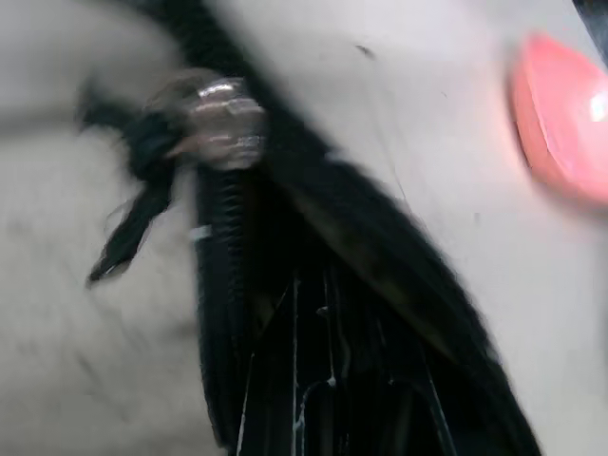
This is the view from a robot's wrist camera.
Measured from the camera, the spot at column 213, row 348 is 7 centimeters away.
Measured from the camera, the spot at column 361, row 97 is 22 centimeters away.
Measured from the camera, the spot at column 62, row 386 is 12 centimeters away.
Measured from the camera, the spot at column 505, row 112 is 29 centimeters away.
